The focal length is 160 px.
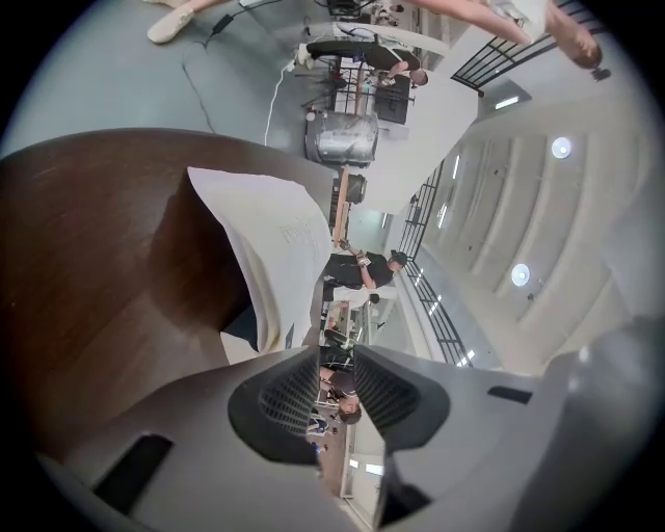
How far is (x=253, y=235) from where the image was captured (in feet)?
0.330

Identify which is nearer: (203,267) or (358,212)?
(203,267)

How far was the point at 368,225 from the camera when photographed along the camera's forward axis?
6.360 meters

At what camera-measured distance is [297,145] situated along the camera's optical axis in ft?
5.936

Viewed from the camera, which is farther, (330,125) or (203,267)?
(330,125)

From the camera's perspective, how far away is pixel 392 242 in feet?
18.250

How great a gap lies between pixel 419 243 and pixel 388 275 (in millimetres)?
4617

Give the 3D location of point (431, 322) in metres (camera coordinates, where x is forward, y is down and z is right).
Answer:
(3.292, 1.333, 2.284)

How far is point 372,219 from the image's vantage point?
20.407 ft

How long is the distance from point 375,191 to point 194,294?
13.428ft

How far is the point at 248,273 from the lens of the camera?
9.6 cm

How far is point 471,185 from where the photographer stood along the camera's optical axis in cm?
518.8

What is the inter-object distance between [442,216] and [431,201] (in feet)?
9.803

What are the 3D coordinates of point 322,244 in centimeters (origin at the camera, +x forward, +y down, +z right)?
(31.2, -4.5, -2.7)

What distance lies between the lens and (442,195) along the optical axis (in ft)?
22.174

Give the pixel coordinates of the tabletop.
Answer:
[83,261]

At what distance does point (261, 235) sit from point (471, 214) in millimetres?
8048

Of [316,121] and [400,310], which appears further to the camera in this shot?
[400,310]
